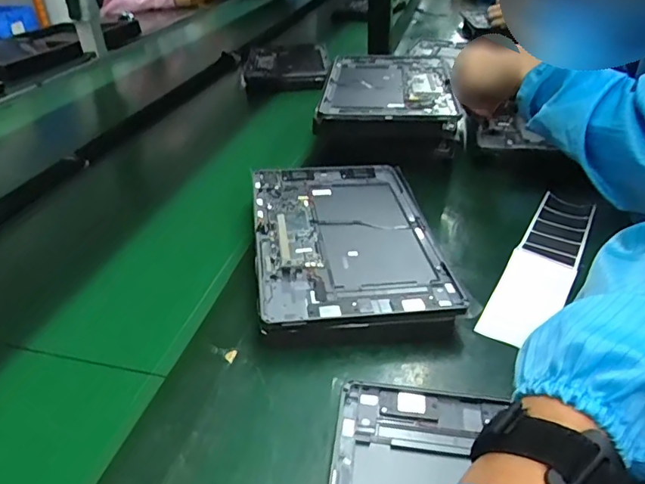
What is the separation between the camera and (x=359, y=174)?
1.936 ft

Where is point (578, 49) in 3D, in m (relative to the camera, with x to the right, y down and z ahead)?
(0.357, -0.269, 0.705)

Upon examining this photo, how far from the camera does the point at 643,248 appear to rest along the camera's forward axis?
11.96 inches

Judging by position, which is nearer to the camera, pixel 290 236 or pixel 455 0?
pixel 290 236

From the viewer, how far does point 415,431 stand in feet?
1.023

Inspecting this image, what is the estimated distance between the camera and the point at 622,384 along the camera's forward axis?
0.223m

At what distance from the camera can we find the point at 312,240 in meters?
0.481

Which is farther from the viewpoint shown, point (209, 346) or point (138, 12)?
point (138, 12)

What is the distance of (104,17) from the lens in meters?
1.634

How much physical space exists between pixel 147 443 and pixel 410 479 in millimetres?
169

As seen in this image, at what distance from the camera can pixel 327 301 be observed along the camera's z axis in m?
0.411

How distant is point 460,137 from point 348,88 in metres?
0.159

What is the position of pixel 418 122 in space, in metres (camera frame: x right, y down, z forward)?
(0.111, -0.137, 0.581)

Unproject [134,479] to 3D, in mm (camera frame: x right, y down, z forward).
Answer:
(-115, 145, 310)

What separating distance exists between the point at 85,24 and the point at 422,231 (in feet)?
3.292

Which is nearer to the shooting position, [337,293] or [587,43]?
[337,293]

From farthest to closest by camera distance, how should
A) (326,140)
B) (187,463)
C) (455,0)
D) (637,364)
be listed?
(455,0) → (326,140) → (187,463) → (637,364)

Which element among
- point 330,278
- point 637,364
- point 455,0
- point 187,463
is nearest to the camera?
point 637,364

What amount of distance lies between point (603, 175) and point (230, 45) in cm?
200.5

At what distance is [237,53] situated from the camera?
3.618 feet

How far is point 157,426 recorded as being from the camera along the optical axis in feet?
1.111

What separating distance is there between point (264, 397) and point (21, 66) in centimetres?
104.7
